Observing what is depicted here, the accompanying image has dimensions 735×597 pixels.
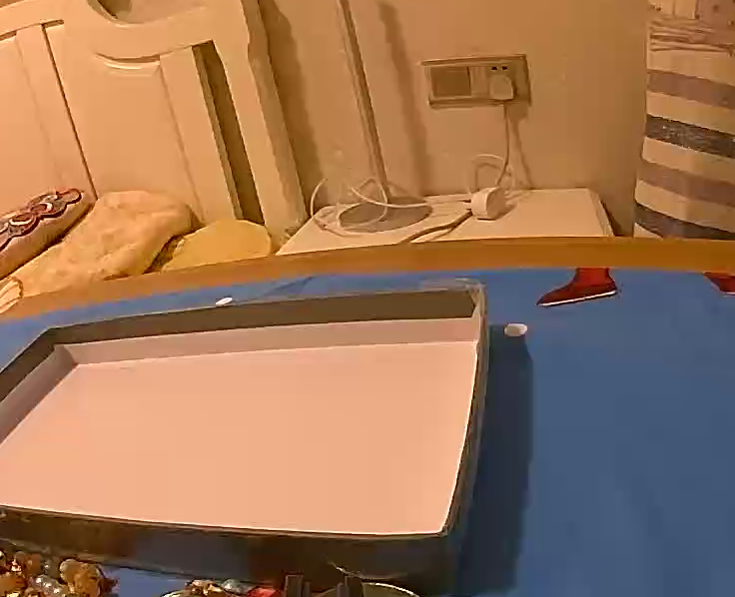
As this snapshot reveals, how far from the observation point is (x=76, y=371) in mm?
385

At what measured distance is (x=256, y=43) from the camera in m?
1.03

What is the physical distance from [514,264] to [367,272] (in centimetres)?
10.1

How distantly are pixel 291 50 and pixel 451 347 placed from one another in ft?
2.99

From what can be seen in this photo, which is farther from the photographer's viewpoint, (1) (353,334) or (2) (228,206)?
(2) (228,206)

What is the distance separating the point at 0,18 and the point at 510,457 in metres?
1.37

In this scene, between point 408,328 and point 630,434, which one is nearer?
point 630,434

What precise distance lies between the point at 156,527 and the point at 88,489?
9.4 cm

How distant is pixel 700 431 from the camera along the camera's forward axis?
0.770 feet

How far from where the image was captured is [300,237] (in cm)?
106.4

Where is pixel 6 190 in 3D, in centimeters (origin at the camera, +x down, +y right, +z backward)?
(-30.6, -84.3, -128.7)

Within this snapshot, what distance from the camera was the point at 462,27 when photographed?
0.99 metres

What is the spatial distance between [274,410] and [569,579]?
0.548 feet

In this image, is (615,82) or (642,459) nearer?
(642,459)

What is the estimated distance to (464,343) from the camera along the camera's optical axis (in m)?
0.32

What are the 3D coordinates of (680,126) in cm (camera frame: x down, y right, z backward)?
(-23.3, 38.3, -67.7)

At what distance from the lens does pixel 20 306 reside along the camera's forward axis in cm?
56.9

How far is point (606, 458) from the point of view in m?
0.23

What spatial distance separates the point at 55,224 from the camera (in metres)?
1.02

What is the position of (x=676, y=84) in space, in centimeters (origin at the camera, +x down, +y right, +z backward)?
(-28.4, 37.7, -66.3)

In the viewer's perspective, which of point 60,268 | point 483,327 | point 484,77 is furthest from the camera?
point 484,77

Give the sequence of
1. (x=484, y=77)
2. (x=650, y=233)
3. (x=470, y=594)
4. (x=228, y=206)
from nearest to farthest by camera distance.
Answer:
1. (x=470, y=594)
2. (x=650, y=233)
3. (x=484, y=77)
4. (x=228, y=206)

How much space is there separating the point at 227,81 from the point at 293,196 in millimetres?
256
